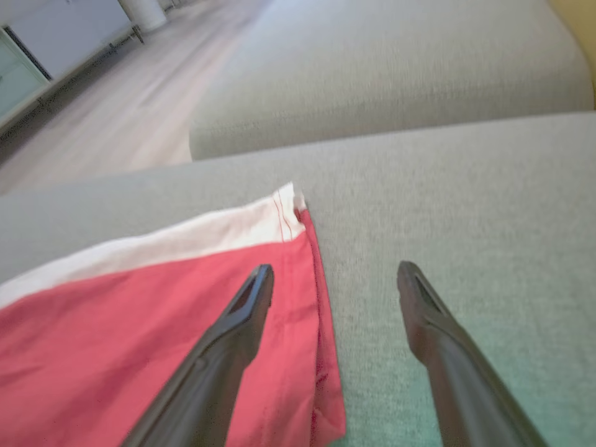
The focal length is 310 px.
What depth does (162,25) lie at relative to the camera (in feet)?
9.70

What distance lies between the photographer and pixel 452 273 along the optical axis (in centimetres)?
14.7

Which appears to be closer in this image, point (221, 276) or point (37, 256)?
point (221, 276)

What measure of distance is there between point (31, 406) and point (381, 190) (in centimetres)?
22.6

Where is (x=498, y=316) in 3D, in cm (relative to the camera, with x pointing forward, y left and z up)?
(12.6, -9.0, -4.2)

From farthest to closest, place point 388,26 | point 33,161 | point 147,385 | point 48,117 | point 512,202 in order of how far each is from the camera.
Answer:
point 48,117, point 33,161, point 388,26, point 512,202, point 147,385

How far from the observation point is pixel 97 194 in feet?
1.10

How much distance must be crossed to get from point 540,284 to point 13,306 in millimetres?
289

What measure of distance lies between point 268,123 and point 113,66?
8.590 ft

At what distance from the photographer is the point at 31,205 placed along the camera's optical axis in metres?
0.37

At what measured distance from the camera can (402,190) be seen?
202 mm

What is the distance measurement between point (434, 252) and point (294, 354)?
90 mm

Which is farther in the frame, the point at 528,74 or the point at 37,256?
the point at 528,74

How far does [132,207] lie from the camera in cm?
29.2

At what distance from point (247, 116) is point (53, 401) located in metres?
0.38

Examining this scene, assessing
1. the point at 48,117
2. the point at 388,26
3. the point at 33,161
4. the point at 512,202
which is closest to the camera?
the point at 512,202

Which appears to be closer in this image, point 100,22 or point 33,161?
point 33,161

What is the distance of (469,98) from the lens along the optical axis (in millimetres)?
333

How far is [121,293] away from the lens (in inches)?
7.22

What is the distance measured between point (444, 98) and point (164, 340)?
1.179 feet

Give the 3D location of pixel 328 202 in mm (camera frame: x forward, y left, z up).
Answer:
(214, -21, 15)

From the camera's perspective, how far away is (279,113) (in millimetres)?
418

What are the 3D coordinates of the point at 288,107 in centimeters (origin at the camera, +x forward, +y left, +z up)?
(41.4, 1.1, 15.1)
